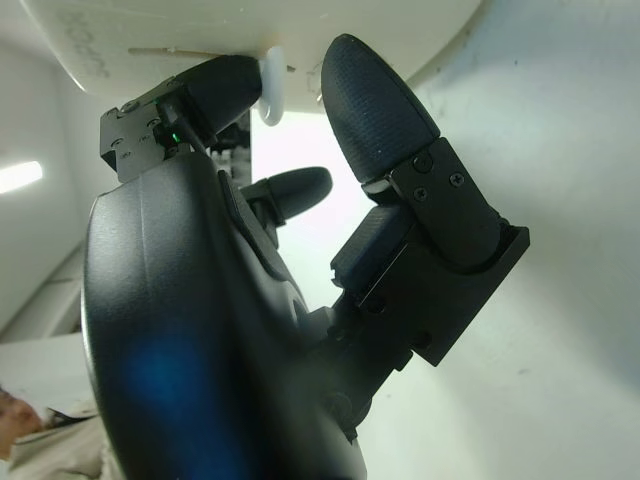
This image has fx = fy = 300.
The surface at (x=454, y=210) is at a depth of 0.074 m.
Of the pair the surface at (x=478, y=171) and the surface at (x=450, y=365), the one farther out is the surface at (x=450, y=365).
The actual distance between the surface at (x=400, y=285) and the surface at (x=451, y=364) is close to 0.125 m.
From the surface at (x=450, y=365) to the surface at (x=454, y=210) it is 0.132 m.
